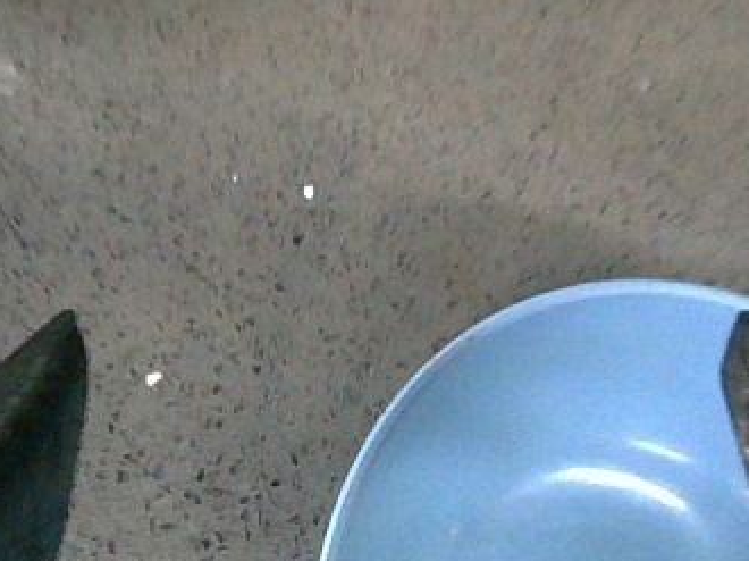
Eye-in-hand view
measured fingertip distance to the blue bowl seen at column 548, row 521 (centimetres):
12
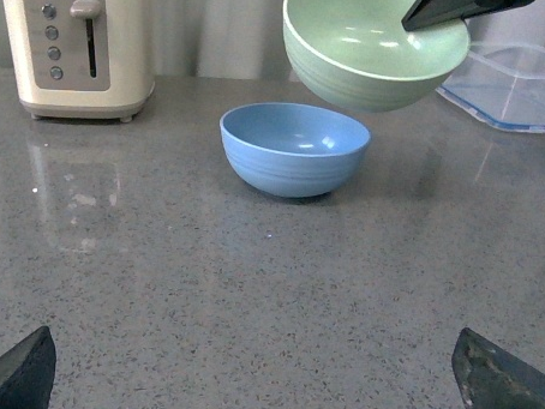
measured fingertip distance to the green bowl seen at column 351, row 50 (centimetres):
40
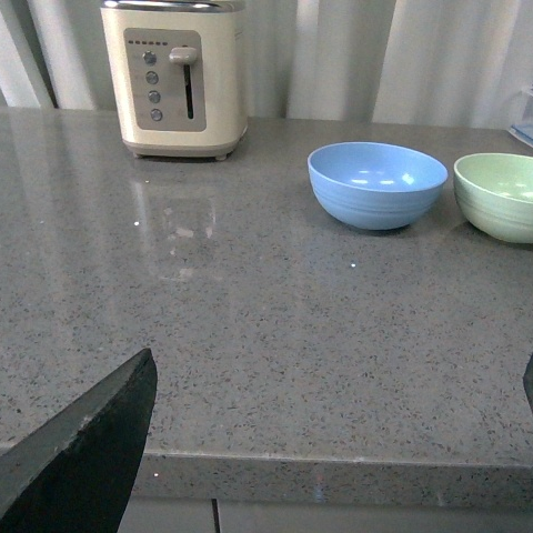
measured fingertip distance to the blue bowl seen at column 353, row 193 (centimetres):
29
